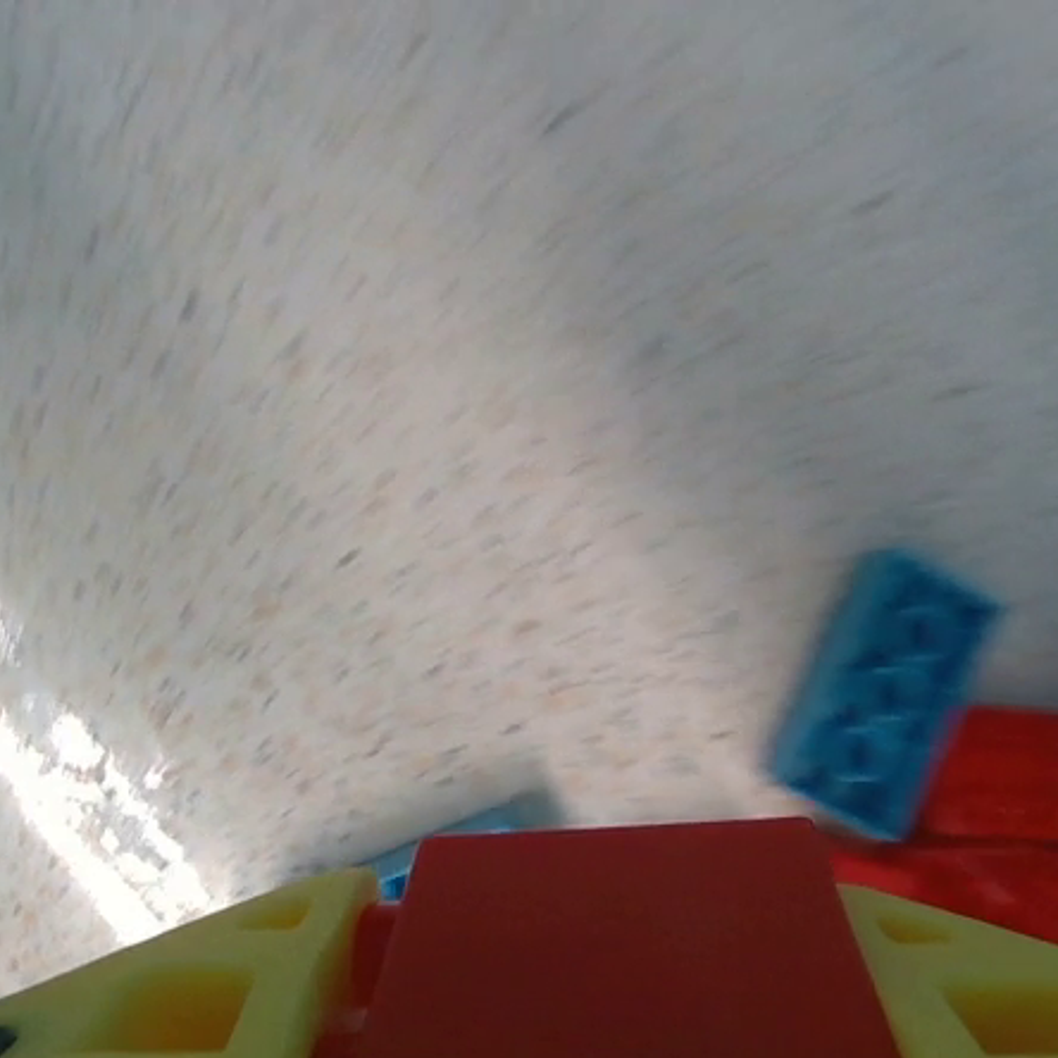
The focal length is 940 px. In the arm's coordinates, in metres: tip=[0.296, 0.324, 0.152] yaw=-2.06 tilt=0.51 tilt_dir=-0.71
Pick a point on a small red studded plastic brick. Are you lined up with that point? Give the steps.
Small red studded plastic brick: pixel (623, 978)
Where the gripper would land: (603, 927)
Offset right in the image ~ -0.002 m
Offset up in the image ~ 0.004 m
Image right, in the arm's axes = (cos(yaw), sin(yaw)) = (cos(-2.06), sin(-2.06)) = (-0.470, -0.883)
Image up, in the arm's axes = (-sin(yaw), cos(yaw)) = (0.883, -0.470)
Move = offset right * image right + offset up * image up = -0.002 * (-0.470, -0.883) + 0.004 * (0.883, -0.470) = (0.004, 0.000) m
New position = tip + move = (0.296, 0.324) + (0.004, 0.000) = (0.300, 0.324) m
Distance to move = sqrt(0.004**2 + 0.000**2) = 0.004 m
Lined up (within 0.02 m)? 0.004 < 0.02, so yes
